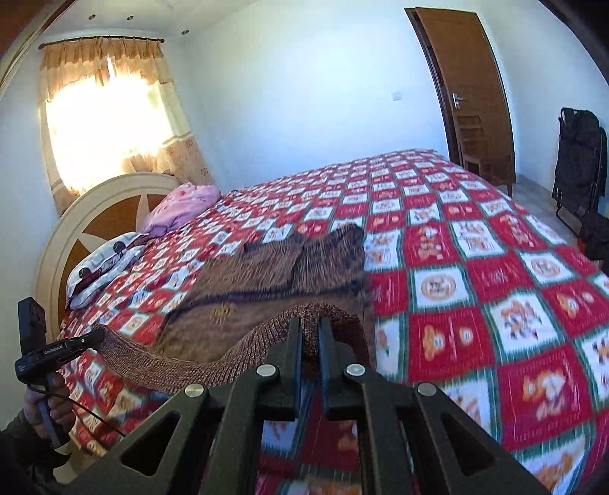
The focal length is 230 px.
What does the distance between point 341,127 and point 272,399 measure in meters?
2.467

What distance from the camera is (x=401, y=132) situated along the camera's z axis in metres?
1.933

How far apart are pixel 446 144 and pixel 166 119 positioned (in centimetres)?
273.0

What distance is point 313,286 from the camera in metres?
0.374

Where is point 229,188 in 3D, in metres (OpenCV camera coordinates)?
(-0.950, -0.908, 2.680)

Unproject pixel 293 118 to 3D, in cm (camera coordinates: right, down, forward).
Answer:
(-13.6, -150.2, 211.4)

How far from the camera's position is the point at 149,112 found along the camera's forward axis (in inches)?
56.35

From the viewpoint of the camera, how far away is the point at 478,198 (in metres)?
0.463

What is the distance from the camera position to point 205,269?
1.868ft

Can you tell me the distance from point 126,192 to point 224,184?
1463mm

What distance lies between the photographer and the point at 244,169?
2.532 meters

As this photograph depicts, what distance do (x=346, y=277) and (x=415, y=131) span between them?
2.267 meters

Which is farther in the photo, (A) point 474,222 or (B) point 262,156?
(B) point 262,156

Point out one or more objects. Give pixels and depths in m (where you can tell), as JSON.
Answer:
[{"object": "crumpled pink pillow", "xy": [183, 204], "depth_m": 1.373}, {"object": "rounded cream headboard", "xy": [76, 213]}]

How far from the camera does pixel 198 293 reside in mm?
471

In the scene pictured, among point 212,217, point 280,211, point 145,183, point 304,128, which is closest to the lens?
point 280,211

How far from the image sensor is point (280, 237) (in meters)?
0.603

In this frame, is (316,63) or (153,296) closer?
(153,296)
